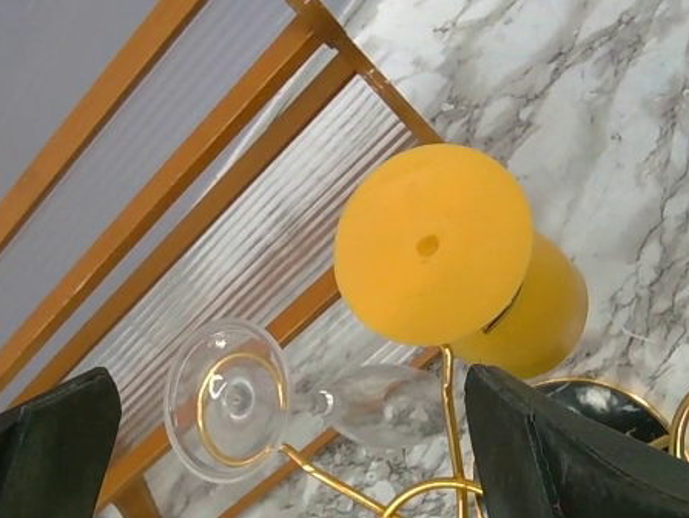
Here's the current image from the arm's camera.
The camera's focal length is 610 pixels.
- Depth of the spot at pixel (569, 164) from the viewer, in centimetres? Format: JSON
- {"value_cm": 51.2}
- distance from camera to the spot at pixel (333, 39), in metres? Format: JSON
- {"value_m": 0.292}
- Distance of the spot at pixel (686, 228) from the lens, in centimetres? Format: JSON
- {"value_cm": 46.0}
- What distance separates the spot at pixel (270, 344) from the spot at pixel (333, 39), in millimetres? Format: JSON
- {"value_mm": 148}
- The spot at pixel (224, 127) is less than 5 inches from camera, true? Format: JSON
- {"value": false}
